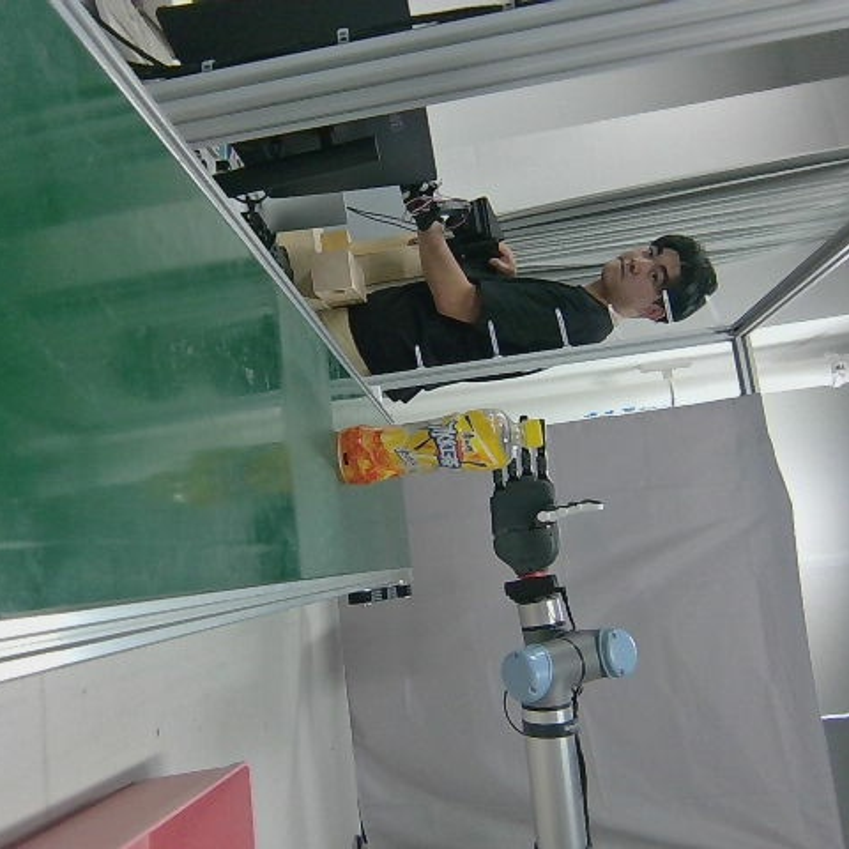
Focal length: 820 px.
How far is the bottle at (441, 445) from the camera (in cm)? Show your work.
Real span ≈ 6.0 cm
Endpoints: (438, 419), (444, 468)
Apparent span = sqrt((444 - 438)^2 + (468 - 419)^2) = 49 px
Depth = focal length * real span / apparent span = 820 * 6.0 / 49 = 100.4 cm
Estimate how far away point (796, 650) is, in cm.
157.1
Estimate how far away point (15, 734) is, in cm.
58.8
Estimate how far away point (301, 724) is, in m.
1.348
